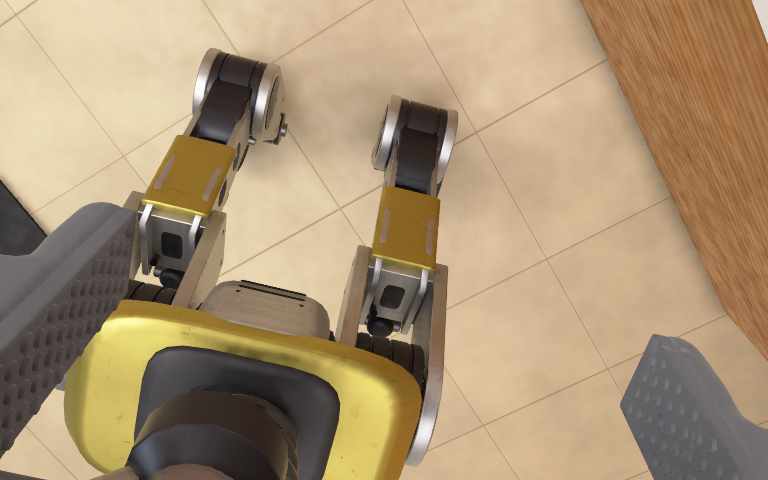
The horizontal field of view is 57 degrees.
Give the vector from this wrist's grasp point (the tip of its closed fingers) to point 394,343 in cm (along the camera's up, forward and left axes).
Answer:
(-8.2, 51.6, -0.8)

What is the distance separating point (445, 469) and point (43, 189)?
1123mm

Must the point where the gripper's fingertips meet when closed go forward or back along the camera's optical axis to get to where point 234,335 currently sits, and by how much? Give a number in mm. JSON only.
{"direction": "forward", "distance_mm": 402}

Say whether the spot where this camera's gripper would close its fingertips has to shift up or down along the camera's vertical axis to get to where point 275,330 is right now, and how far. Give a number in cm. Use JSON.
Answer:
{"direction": "down", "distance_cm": 5.8}

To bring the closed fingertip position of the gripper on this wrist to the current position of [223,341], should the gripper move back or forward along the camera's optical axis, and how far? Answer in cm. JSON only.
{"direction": "forward", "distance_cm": 40.2}

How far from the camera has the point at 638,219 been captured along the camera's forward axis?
4.818 ft

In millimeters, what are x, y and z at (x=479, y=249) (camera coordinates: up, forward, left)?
(-20, 1503, -203)

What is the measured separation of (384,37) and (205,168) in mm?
680

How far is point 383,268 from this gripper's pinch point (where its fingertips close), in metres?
0.576

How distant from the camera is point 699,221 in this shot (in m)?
1.295

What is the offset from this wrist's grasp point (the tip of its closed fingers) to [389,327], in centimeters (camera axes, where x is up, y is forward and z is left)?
(-8.3, 64.7, -0.5)

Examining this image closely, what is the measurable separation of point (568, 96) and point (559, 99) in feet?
0.058

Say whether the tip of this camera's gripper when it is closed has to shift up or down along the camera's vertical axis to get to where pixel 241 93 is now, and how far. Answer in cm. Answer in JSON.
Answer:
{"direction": "up", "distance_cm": 19.4}

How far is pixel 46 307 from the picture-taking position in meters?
0.107

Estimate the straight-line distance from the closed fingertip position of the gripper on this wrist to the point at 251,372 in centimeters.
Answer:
42.7

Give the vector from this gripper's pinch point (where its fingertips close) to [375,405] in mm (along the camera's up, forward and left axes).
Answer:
(-119, 421, 8)

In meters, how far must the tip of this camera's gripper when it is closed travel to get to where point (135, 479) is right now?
0.297

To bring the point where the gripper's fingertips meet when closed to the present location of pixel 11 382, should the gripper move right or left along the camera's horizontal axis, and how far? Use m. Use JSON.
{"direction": "left", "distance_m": 0.054}

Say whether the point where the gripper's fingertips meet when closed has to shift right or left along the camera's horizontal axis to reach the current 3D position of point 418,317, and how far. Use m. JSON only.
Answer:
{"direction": "right", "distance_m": 0.036}

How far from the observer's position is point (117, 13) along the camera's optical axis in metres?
1.326
